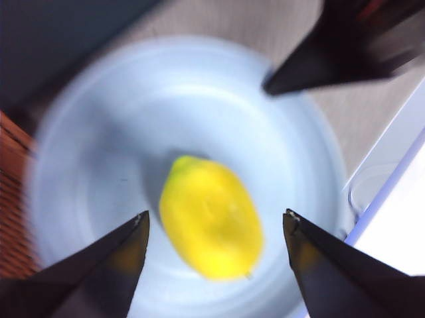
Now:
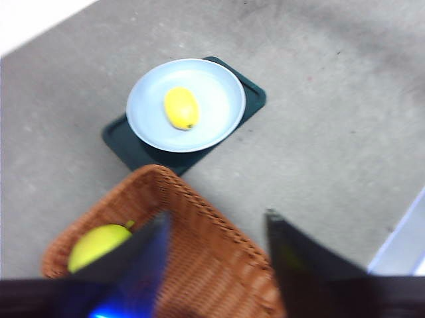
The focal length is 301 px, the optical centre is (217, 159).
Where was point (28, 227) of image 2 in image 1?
out of view
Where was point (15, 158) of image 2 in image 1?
out of view
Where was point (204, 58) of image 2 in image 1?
out of view
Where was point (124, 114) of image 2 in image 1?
out of view
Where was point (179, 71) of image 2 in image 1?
out of view
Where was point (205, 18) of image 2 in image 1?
out of view
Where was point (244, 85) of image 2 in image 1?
out of view
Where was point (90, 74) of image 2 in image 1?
out of view
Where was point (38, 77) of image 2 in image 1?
out of view
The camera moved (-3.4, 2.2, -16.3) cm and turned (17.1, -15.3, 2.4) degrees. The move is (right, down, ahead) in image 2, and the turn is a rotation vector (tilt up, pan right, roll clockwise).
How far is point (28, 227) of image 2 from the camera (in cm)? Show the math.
Match in image 1: out of view, so can't triangulate
Estimated depth ~ 45.8 cm
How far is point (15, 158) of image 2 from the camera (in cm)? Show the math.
Match in image 1: out of view, so can't triangulate
Estimated depth ~ 52.4 cm
